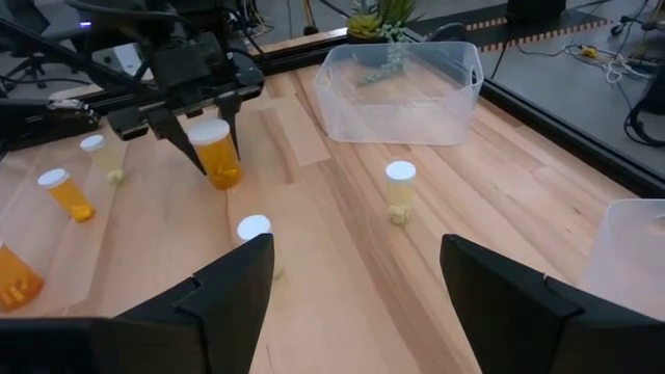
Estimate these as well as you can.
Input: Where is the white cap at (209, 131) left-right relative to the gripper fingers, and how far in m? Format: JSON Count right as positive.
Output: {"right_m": -0.149}
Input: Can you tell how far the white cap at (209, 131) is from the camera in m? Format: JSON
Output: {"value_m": 0.381}
